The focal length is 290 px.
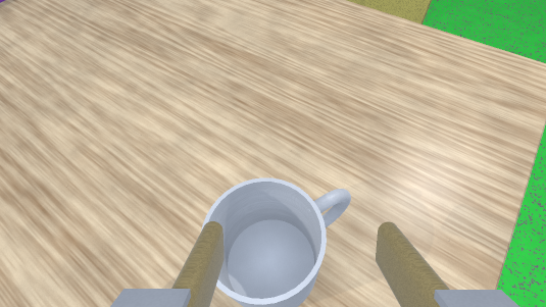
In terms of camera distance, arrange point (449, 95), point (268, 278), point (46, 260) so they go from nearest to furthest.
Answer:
point (268, 278)
point (46, 260)
point (449, 95)

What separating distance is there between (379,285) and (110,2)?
58.6 cm

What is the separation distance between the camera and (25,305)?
9.79 inches

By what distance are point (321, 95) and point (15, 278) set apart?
13.86 inches

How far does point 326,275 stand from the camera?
0.24m

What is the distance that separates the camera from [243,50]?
0.41 meters

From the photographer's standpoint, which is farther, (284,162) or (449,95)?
(449,95)

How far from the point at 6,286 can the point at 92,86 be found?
244 millimetres

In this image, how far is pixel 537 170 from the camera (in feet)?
3.64

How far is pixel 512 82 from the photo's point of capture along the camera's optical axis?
1.147 ft

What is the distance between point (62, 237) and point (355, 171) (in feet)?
0.95

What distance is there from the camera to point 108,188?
30.5 centimetres

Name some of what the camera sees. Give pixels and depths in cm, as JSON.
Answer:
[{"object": "mug", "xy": [273, 242], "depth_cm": 25.9}]

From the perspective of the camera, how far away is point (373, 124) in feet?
1.07

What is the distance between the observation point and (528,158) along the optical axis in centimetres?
29.2

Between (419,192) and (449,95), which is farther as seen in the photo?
(449,95)

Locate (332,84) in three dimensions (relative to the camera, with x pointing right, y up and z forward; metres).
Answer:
(0.076, 0.088, 0.366)

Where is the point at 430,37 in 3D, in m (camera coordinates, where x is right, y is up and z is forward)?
(0.223, 0.165, 0.405)
